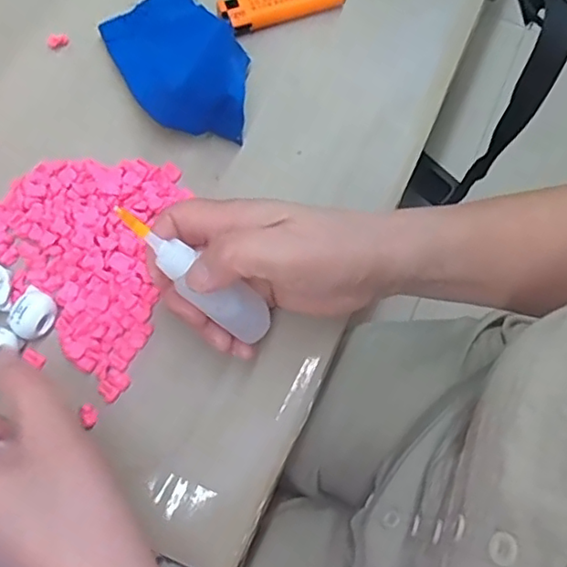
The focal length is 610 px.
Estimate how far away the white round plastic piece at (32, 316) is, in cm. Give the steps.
Opposite edges: (51, 297), (16, 336)
Actual size ≈ 2.8 cm
Size in the image = √((51 - 16)² + (336 - 297)²) = 52 px
Depth = focal length · actual size / size in the image = 610 · 2.8 / 52 = 32.8 cm
